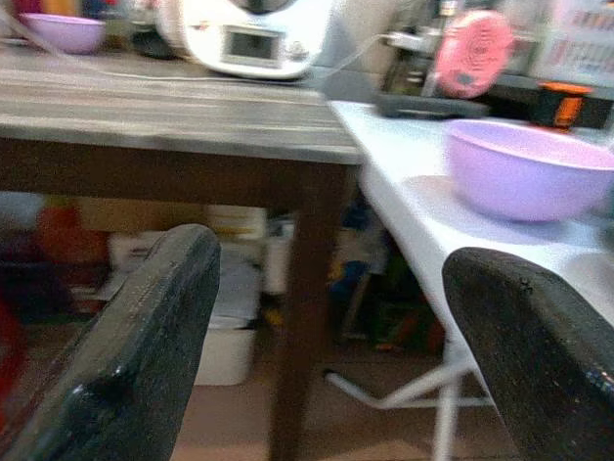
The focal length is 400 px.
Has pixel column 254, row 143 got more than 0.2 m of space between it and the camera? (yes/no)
yes
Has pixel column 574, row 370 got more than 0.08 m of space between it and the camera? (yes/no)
no
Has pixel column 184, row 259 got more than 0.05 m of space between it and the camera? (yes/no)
yes
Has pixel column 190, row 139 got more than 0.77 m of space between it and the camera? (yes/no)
no
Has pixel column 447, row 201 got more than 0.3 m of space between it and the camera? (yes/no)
yes
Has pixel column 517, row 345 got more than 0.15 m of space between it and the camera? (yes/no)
no
